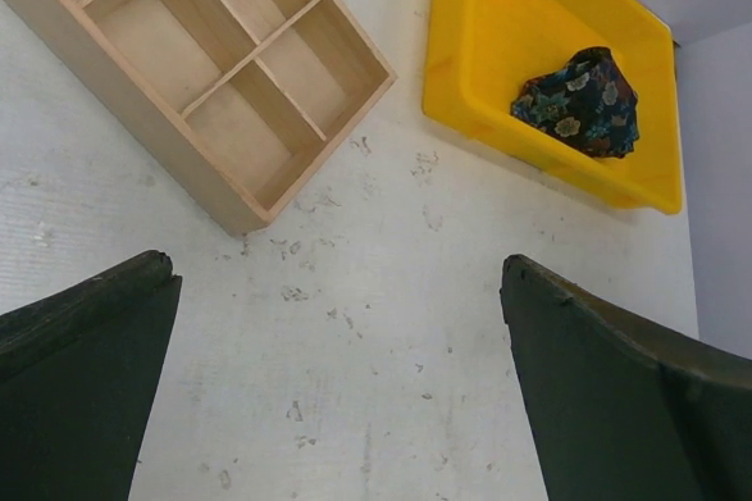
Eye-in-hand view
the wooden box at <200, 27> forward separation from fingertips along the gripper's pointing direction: 23.2 centimetres
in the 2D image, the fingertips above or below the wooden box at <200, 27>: Below
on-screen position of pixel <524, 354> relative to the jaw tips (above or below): Below
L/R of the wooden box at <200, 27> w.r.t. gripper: Left
